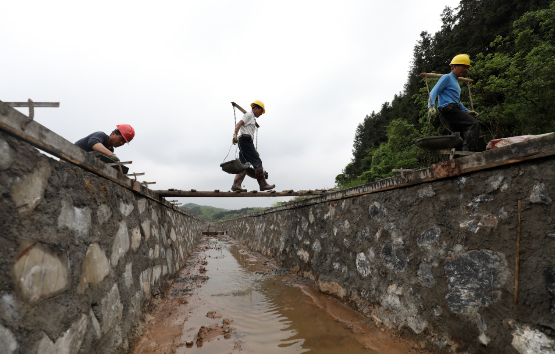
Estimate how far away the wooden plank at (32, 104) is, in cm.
128.2
